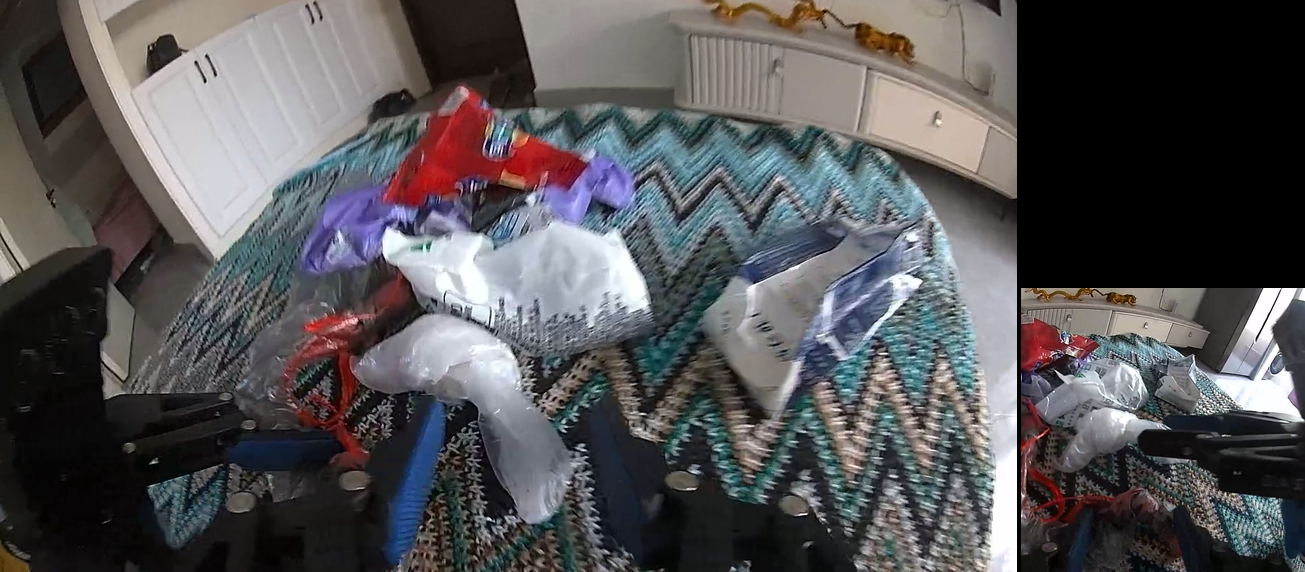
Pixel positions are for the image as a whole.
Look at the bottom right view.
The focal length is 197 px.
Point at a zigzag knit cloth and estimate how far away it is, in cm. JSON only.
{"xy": [1202, 498], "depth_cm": 15.5}
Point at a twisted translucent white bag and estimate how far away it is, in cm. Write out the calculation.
Location: (1099, 438)
Endpoints: (1095, 409), (1114, 452)
Size in pixels = √((1114 - 1095)² + (452 - 409)²) = 47 px
True size ≈ 3.4 cm
Depth = focal length × true size / size in pixels = 197 × 3.4 / 47 = 14.3 cm
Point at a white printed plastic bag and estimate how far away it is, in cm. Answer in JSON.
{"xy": [1106, 390], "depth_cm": 15.3}
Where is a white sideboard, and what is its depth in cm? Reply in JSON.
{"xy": [1112, 319], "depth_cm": 112.4}
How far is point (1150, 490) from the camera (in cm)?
14.7
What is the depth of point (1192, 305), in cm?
161.6
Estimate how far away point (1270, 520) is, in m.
0.161
